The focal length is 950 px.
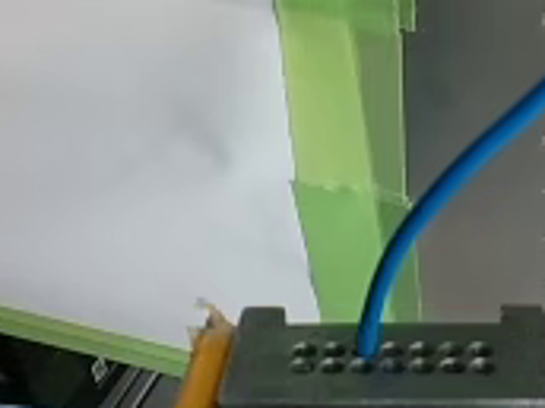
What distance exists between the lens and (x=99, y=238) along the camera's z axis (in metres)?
0.42

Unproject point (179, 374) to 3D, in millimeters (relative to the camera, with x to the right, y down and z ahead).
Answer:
(-46, 85, 476)

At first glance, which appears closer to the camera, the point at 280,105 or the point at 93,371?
the point at 280,105

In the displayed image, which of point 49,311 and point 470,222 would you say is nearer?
point 470,222

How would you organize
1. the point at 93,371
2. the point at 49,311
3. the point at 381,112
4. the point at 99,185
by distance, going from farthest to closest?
the point at 93,371 → the point at 49,311 → the point at 99,185 → the point at 381,112

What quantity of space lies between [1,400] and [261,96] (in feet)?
2.24

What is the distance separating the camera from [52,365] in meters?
0.96

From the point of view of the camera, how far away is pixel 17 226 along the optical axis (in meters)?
0.44

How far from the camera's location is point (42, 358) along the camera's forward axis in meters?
0.95

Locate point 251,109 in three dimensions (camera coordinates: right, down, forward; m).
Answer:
(-0.007, -0.032, 0.320)

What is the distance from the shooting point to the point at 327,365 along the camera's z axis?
115 mm

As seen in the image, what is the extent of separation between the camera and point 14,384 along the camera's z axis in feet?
3.03

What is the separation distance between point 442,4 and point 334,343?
16.2 centimetres

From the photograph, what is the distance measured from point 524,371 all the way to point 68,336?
40.8cm

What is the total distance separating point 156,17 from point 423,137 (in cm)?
9.5

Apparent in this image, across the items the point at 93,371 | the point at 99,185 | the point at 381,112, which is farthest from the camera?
the point at 93,371

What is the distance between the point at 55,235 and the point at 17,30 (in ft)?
0.35

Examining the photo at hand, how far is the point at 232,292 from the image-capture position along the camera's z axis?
0.40 m

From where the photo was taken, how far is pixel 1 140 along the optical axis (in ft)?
1.34

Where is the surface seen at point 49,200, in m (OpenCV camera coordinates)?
(-0.094, -0.001, 0.419)

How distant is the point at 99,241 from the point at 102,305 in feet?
0.16

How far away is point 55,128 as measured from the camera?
1.261 feet

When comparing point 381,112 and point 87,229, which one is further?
point 87,229
